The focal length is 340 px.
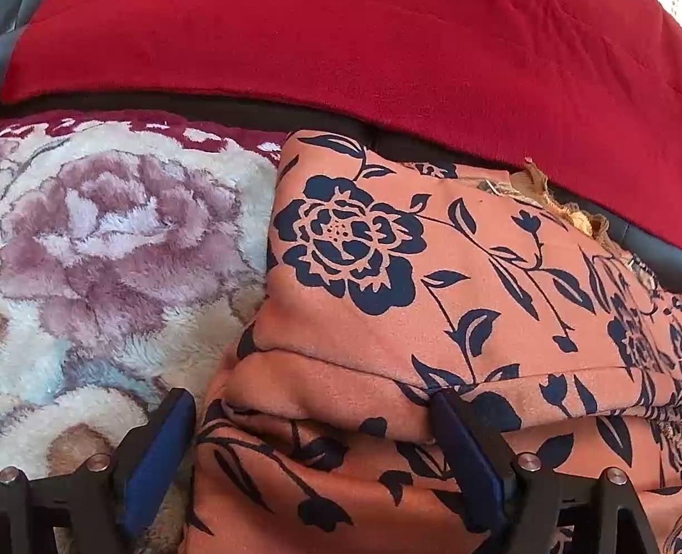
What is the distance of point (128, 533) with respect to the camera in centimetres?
4.6

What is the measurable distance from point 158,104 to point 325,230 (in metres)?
0.354

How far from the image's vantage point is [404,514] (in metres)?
0.081

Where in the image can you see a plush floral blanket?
(61, 263)

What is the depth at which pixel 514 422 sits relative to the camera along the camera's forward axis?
103mm

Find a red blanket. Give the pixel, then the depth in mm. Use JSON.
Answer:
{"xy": [368, 29], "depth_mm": 310}

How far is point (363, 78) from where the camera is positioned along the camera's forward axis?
33.0 centimetres

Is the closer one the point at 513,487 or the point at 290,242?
the point at 513,487

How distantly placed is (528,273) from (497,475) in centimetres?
10.7

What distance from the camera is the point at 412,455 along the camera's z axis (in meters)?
0.103

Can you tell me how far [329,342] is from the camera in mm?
107

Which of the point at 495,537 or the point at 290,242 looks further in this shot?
the point at 290,242

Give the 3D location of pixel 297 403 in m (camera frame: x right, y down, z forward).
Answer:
(-0.013, 0.038, 0.098)

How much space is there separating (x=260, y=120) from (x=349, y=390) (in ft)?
1.112

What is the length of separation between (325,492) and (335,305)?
60 mm

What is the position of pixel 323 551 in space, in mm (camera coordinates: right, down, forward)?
(-3, 83, 79)

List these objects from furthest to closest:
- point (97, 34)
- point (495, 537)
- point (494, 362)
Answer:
1. point (97, 34)
2. point (494, 362)
3. point (495, 537)

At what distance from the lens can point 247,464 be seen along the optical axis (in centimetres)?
8.5

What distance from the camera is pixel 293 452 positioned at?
0.308 ft
